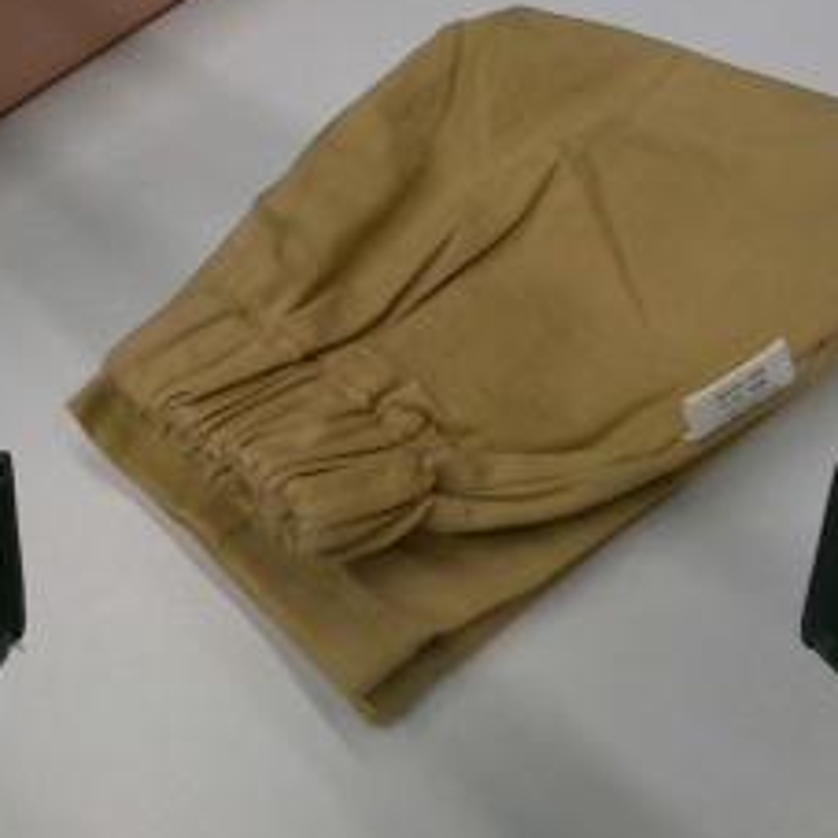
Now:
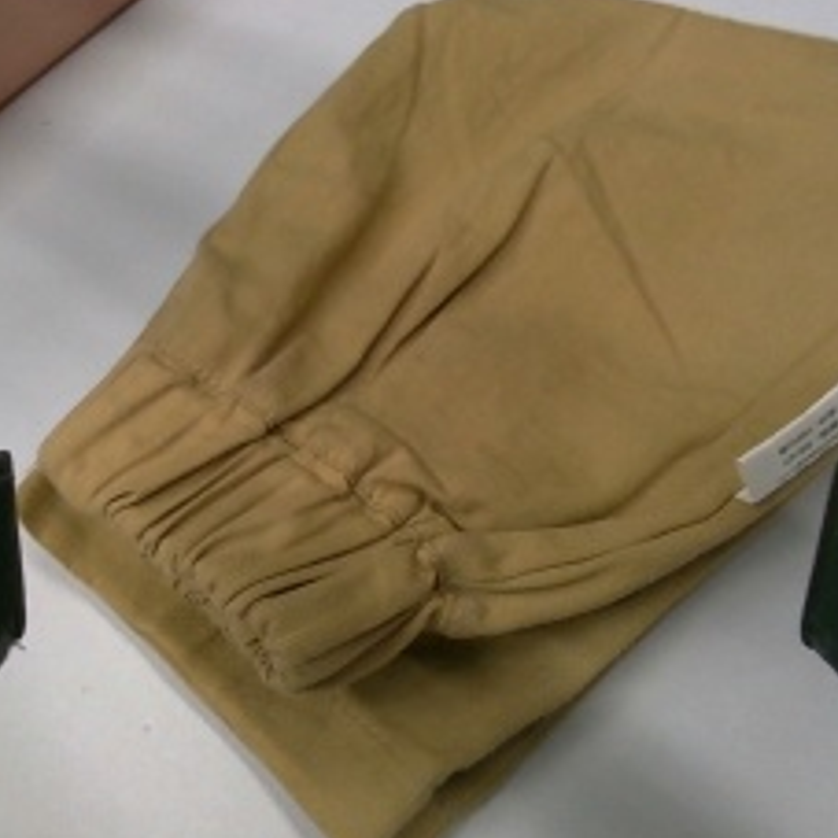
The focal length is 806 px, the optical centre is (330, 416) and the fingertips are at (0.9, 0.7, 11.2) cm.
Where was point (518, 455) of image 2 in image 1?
[510, 396]
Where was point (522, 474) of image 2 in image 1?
[511, 410]
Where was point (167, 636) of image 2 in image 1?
[203, 521]
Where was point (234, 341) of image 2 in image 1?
[281, 283]
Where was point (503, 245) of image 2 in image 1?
[513, 229]
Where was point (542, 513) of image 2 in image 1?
[525, 441]
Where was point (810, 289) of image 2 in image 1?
[758, 284]
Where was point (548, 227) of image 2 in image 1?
[551, 218]
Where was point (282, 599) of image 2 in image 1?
[312, 479]
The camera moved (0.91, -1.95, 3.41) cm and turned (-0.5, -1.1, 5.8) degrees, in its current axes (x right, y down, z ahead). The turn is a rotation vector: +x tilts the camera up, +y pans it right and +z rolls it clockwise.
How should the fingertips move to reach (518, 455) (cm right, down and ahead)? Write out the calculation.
Match in image 1: (510, 396)
Lens distortion: small
Without the rotation = (510, 396) rotated by (0.5, 1.1, -5.8) degrees = (523, 370)
Parallax in y = 370 - 455 = -85 px
Pixels from centre = 370 - 416 = -46 px
Depth = (focal length × move down - pixels from centre × move ahead) / parallax = (806 × (-1.95) - (-46) × 3.41) / (-85) = (-1571.7 - (-156.86)) / (-85) = -1414.84 / (-85) = 16.6 cm
Right of the camera = (x - centre x) × depth / focal length = (518 - 330) × 16.6 / 806 = 3.9 cm
Down from the camera = (y - centre y) × depth / focal length = (455 - 416) × 16.6 / 806 = 0.8 cm
From the fingertips = (right, down, depth) - fingertips = (3.9, 0.8, 16.6) - (0.9, 0.7, 11.2) = (3.0, 0.1, 5.4) cm
Between the fingers? no
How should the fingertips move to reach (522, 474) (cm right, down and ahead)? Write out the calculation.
Match in image 1: (511, 410)
Lens distortion: small
Without the rotation = (511, 410) rotated by (0.5, 1.1, -5.8) degrees = (525, 384)
Parallax in y = 384 - 474 = -90 px
Pixels from centre = 384 - 416 = -32 px
Depth = (focal length × move down - pixels from centre × move ahead) / parallax = (806 × (-1.95) - (-32) × 3.41) / (-90) = (-1571.7 - (-109.12)) / (-90) = -1462.58 / (-90) = 16.3 cm
Right of the camera = (x - centre x) × depth / focal length = (522 - 330) × 16.3 / 806 = 3.9 cm
Down from the camera = (y - centre y) × depth / focal length = (474 - 416) × 16.3 / 806 = 1.2 cm
From the fingertips = (right, down, depth) - fingertips = (3.9, 1.2, 16.3) - (0.9, 0.7, 11.2) = (3.0, 0.5, 5.1) cm
Between the fingers? no
